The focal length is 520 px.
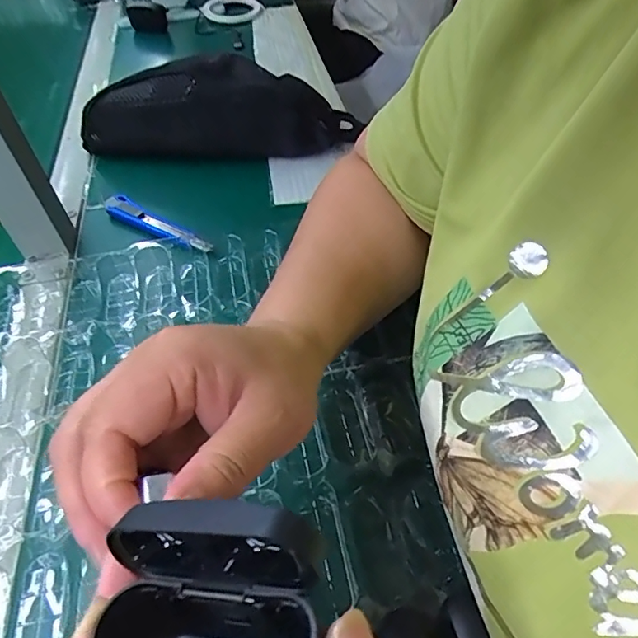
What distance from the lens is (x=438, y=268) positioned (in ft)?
0.961

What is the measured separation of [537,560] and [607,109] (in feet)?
0.577

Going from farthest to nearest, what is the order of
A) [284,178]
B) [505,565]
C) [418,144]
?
[284,178] → [418,144] → [505,565]

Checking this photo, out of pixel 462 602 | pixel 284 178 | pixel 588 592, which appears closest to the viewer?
pixel 588 592

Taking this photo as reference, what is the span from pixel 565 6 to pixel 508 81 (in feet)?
0.108

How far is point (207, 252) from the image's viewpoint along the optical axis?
18.04 inches

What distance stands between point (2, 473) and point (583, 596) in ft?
1.116

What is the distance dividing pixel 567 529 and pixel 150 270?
36.7cm

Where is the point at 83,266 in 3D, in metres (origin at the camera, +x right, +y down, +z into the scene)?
(-0.202, -0.045, 0.443)

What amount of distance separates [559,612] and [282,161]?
464 millimetres

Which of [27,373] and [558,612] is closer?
[558,612]

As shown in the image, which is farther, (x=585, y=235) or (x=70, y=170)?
(x=70, y=170)

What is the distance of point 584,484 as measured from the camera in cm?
20.1

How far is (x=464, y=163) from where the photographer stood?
255 millimetres

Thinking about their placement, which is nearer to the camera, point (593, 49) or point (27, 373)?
point (593, 49)

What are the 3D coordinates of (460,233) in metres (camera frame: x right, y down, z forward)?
(0.075, -0.045, 0.274)

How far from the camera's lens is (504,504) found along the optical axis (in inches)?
8.73

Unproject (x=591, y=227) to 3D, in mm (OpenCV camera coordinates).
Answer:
(106, -36, 201)

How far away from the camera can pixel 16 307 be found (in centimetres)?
43.5

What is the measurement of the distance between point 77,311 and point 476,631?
0.368 metres

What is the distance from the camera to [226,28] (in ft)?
2.608

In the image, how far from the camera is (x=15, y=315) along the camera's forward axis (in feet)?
1.408

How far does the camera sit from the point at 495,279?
0.228 metres
